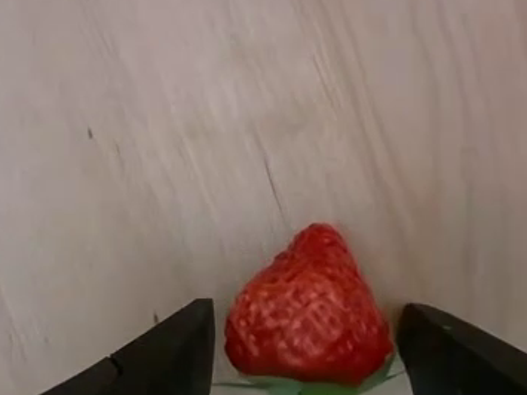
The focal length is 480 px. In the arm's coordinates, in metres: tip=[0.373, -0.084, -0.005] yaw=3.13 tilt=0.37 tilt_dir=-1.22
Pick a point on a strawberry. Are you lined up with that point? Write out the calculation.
Strawberry: at (308, 324)
Going straight down, the gripper lands at: (314, 321)
Error right in the image: about 0.000 m
Error up in the image: about 0.004 m
Image right, in the arm's axes = (cos(yaw), sin(yaw)) = (cos(3.13), sin(3.13)) = (-1.000, 0.012)
Image up, in the arm's axes = (-sin(yaw), cos(yaw)) = (-0.012, -1.000)
Move = error right * image right + error up * image up = 0.000 * (-1.000, 0.012) + 0.004 * (-0.012, -1.000) = (0.000, -0.004) m
New position = tip + move = (0.373, -0.084) + (0.000, -0.004) = (0.373, -0.088) m
Distance to move = sqrt(0.000^2 + (-0.004)^2) = 0.004 m
Lined up (within 0.02 m)? 0.004 < 0.02, so yes
